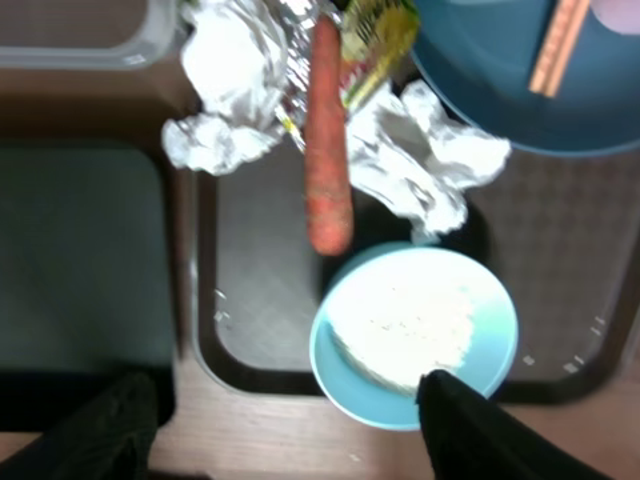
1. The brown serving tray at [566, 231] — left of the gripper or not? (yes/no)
no
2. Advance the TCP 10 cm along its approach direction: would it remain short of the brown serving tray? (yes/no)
yes
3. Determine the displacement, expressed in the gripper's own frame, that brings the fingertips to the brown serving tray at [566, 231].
right by 18.3 cm, down by 4.5 cm and forward by 18.3 cm
